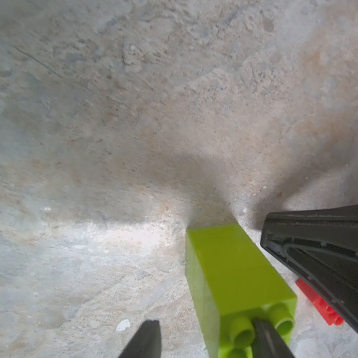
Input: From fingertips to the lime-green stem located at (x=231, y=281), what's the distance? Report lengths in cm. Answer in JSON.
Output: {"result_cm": 2}
